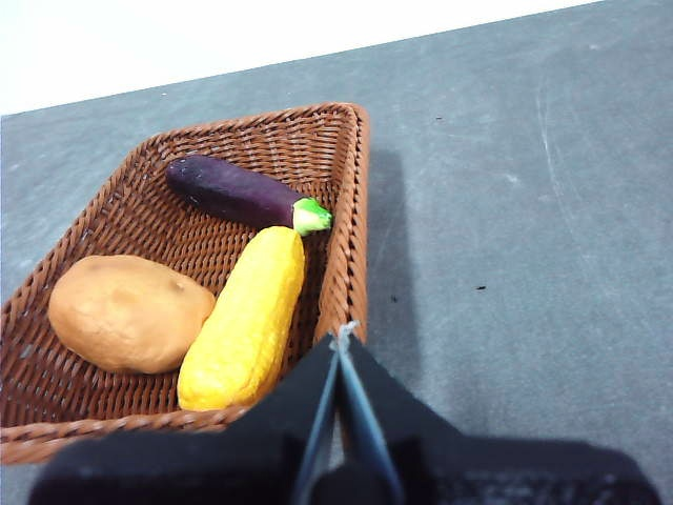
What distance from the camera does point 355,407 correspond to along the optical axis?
9.8cm

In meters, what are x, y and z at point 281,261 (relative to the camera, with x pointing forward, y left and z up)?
(0.262, 0.035, -0.006)

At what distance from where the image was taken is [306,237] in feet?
1.110

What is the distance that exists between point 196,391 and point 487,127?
0.346m

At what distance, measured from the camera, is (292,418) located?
0.083 meters

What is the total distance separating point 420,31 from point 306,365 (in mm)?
682

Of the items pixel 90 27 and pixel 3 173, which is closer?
pixel 3 173

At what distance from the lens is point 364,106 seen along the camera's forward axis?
20.63 inches

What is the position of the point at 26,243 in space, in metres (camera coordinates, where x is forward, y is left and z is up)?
(0.429, 0.287, 0.007)

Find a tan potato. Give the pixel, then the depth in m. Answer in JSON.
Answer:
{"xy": [127, 312], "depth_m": 0.228}

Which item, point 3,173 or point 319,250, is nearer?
point 319,250

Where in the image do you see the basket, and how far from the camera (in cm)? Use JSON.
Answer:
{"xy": [125, 211], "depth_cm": 34.1}

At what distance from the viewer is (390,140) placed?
452 mm

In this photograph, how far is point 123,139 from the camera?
586 mm

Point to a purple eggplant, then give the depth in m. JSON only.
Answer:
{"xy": [238, 192], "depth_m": 0.337}

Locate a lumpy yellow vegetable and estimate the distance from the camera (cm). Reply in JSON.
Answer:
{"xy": [244, 319], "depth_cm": 22.4}

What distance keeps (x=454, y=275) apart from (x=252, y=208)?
0.144 metres

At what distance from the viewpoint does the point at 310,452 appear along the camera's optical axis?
0.082 metres

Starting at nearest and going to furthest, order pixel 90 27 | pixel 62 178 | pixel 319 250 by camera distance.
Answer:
pixel 319 250, pixel 62 178, pixel 90 27

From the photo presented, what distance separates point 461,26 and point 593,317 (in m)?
0.549

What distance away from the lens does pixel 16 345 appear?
23.9 cm
